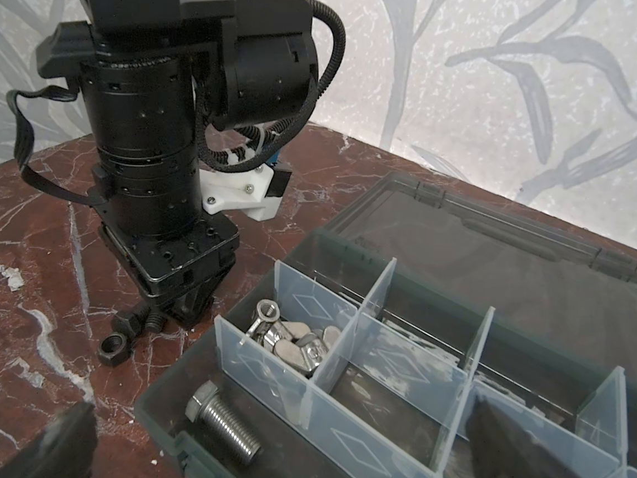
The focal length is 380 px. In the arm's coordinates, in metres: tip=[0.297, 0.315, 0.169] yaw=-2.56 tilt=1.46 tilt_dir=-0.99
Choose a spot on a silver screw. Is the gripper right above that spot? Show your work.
Silver screw: pixel (222, 424)
Going straight down, the gripper lands: below the picture
Error right in the picture ≈ -0.027 m
Error up in the picture ≈ 0.074 m
Picture right, in the arm's axes = (cos(yaw), sin(yaw)) = (cos(-2.56), sin(-2.56)) = (-0.836, -0.549)
Picture up, in the arm's axes = (-sin(yaw), cos(yaw)) = (0.549, -0.836)
Move = error right * picture right + error up * picture up = -0.027 * (-0.836, -0.549) + 0.074 * (0.549, -0.836) = (0.063, -0.047) m
Target = tip + move = (0.297, 0.315) + (0.063, -0.047) = (0.360, 0.268) m
Length of the move = sqrt(0.063^2 + (-0.047)^2) = 0.079 m
Lined up (within 0.02 m)? 0.079 >= 0.02, so no
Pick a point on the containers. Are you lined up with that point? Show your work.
Containers: pixel (410, 372)
Going straight down, the gripper lands: below the picture
Error right in the picture ≈ 0.094 m
Error up in the picture ≈ 0.100 m
Picture right, in the arm's axes = (cos(yaw), sin(yaw)) = (cos(-2.56), sin(-2.56)) = (-0.836, -0.549)
Picture up, in the arm's axes = (-sin(yaw), cos(yaw)) = (0.549, -0.836)
Move = error right * picture right + error up * picture up = 0.094 * (-0.836, -0.549) + 0.100 * (0.549, -0.836) = (-0.024, -0.135) m
Target = tip + move = (0.297, 0.315) + (-0.024, -0.135) = (0.273, 0.180) m
Length of the move = sqrt((-0.024)^2 + (-0.135)^2) = 0.137 m
Lined up (within 0.02 m)? 0.137 >= 0.02, so no
